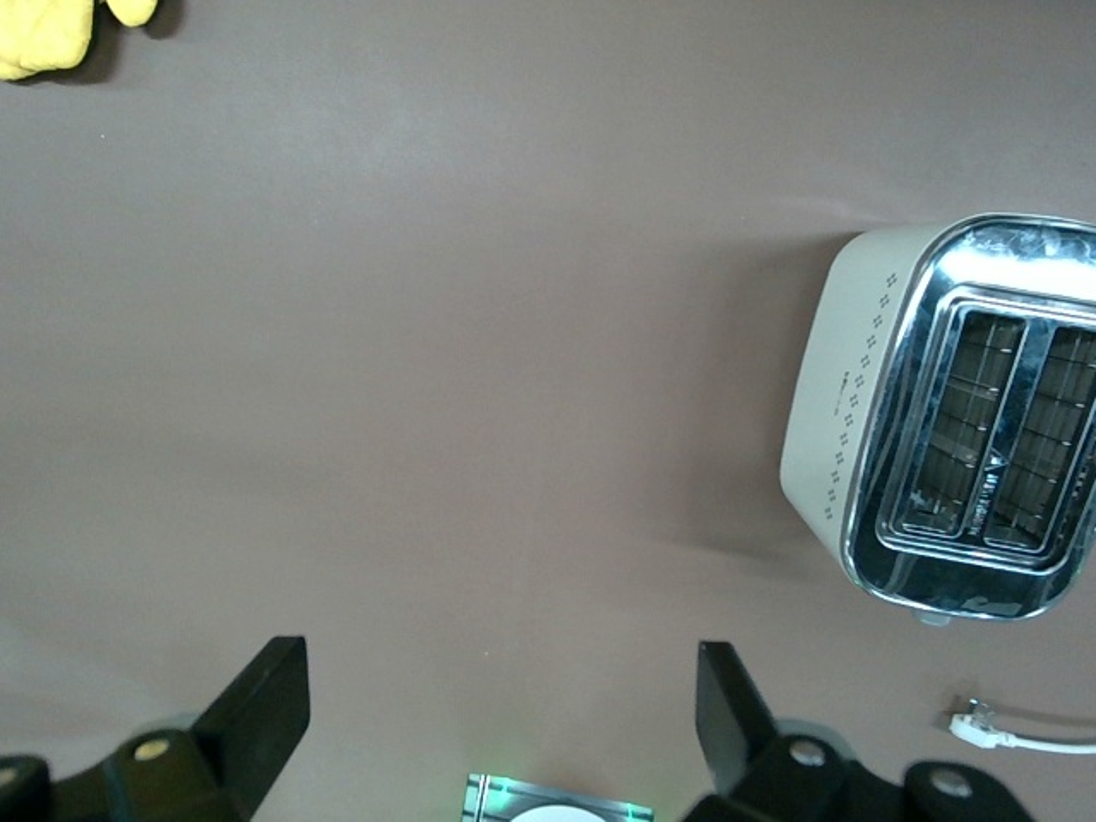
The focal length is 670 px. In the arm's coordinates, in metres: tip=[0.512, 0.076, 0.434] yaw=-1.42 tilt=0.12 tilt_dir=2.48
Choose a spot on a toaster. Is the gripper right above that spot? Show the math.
Toaster: at (961, 420)
Going straight down, the gripper lands at: (576, 385)
Offset right in the picture ≈ 0.254 m
Offset up in the picture ≈ 0.000 m
Picture right, in the arm's axes = (cos(yaw), sin(yaw)) = (cos(-1.42), sin(-1.42)) = (0.150, -0.989)
Picture up, in the arm's axes = (-sin(yaw), cos(yaw)) = (0.989, 0.150)
Move = offset right · picture right + offset up · picture up = 0.254 · (0.150, -0.989) + 0.000 · (0.989, 0.150) = (0.038, -0.251) m
Target = tip + move = (0.512, 0.076) + (0.038, -0.251) = (0.550, -0.175) m
Distance to move = √(0.038² + (-0.251)²) = 0.254 m
Lined up (within 0.02 m)? 0.254 ≥ 0.02, so no
